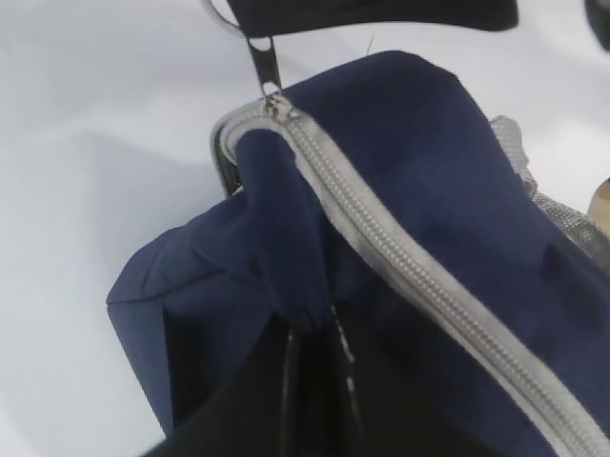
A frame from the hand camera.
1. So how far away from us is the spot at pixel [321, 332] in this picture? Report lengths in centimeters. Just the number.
10.4
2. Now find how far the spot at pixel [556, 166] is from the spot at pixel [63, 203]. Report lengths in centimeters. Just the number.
36.5
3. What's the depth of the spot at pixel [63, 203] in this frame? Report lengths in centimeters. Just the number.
31.0
